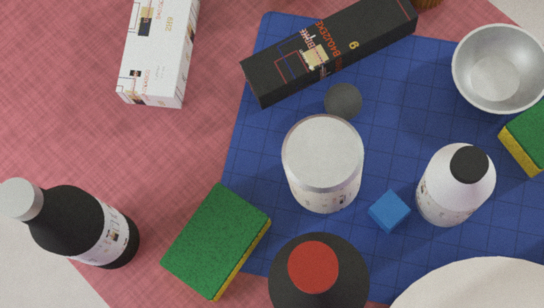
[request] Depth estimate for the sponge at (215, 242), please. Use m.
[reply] 0.696 metres.
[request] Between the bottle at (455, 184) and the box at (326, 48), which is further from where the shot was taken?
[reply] I'd go with the box.
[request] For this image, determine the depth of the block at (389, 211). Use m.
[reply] Roughly 0.691 metres from the viewpoint.
